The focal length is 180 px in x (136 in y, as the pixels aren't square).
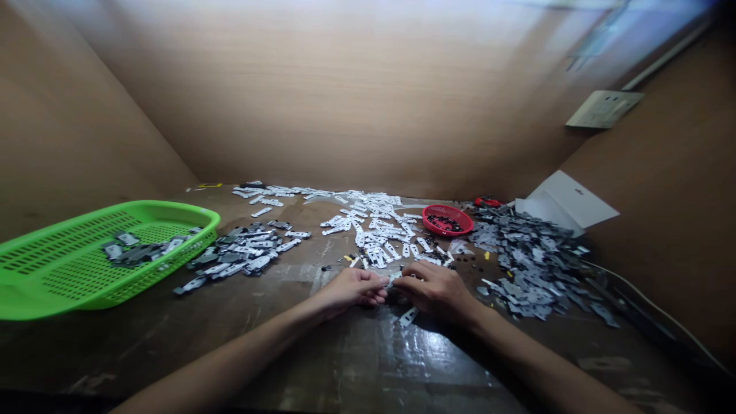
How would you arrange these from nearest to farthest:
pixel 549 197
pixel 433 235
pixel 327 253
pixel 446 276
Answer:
pixel 446 276 < pixel 327 253 < pixel 433 235 < pixel 549 197

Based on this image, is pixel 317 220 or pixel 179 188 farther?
pixel 179 188

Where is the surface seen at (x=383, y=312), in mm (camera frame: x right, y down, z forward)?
(20, 249, 317)

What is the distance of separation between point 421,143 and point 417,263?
431 mm

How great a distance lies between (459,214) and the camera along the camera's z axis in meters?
0.567

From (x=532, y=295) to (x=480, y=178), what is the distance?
434 mm

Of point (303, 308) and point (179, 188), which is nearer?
point (303, 308)

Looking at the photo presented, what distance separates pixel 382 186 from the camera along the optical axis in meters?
0.652

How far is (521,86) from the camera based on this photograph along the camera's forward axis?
413 mm

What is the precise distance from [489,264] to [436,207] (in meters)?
0.250

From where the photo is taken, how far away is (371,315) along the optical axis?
313 mm

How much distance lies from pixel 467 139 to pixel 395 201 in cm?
31.9

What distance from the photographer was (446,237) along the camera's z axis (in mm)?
496

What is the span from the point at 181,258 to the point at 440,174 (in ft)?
2.349

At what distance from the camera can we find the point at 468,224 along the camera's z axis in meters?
0.509

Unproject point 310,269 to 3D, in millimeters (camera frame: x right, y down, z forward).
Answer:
(-132, 181, 385)

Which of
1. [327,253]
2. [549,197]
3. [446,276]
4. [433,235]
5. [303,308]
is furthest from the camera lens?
[549,197]

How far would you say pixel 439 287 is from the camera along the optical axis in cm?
26.4

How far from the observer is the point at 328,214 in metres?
0.548

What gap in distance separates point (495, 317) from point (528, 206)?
20.92 inches

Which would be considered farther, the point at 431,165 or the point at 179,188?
the point at 179,188

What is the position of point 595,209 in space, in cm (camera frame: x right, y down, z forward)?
(56.4, 1.2, 45.4)

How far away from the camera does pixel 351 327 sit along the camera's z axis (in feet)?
0.972
